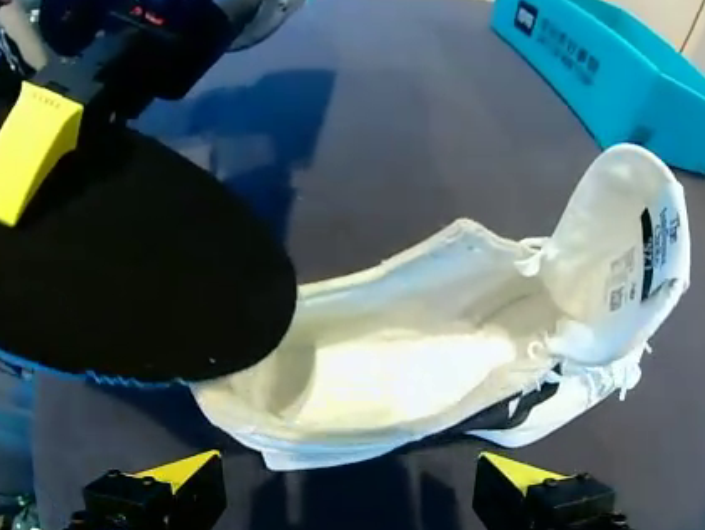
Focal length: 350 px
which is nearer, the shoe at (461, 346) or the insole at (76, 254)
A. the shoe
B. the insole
B
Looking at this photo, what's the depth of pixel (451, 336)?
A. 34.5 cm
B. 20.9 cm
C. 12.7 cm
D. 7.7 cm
B
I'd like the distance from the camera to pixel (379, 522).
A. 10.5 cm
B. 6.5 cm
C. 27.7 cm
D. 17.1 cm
D
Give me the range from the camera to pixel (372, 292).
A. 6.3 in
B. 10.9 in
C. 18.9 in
A
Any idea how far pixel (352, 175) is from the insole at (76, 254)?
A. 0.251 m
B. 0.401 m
A
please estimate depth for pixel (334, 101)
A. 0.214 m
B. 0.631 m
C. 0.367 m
C
